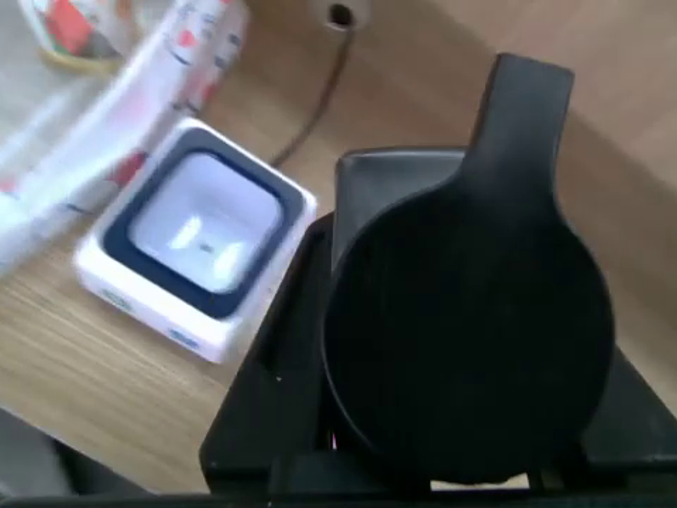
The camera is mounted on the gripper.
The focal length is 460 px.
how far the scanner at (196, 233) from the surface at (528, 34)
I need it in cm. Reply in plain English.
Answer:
Roughly 37.1 centimetres.
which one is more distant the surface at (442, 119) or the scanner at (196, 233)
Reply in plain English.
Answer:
The surface at (442, 119).
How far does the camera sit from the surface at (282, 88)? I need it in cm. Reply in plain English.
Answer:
Depth: 38.3 centimetres.
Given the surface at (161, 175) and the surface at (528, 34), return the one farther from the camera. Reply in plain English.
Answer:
The more distant is the surface at (528, 34).
